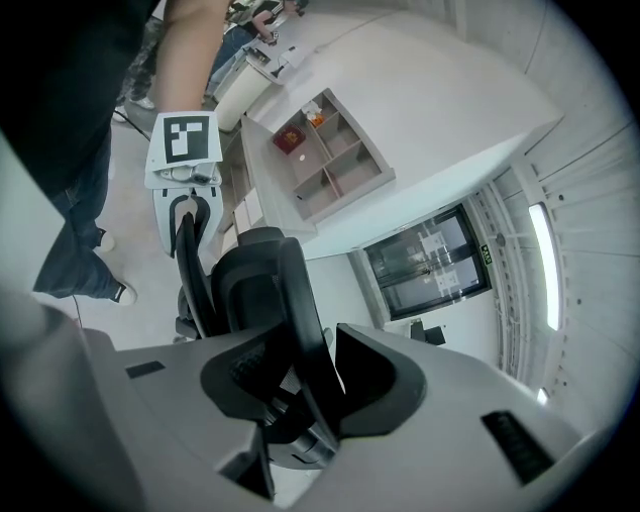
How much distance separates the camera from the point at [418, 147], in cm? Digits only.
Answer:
67.3
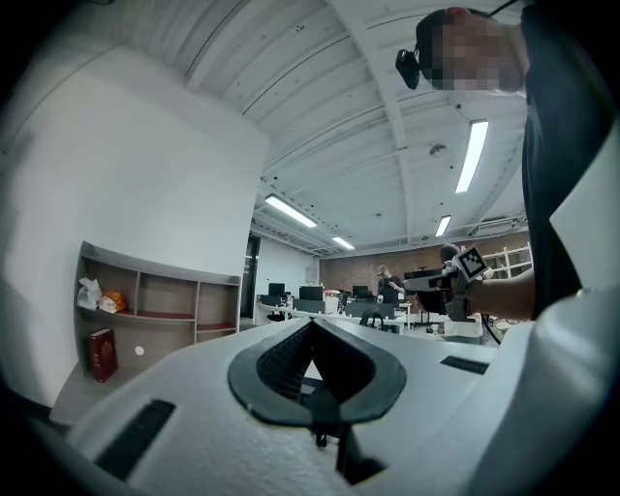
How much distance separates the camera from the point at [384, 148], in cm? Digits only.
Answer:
154.2
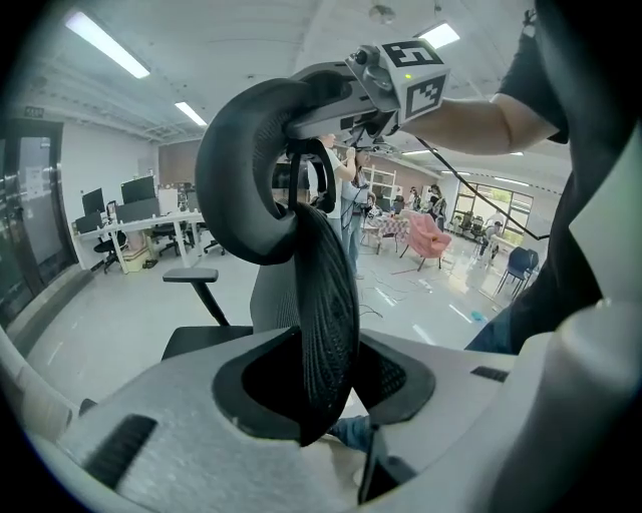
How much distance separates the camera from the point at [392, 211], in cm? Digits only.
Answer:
265.6
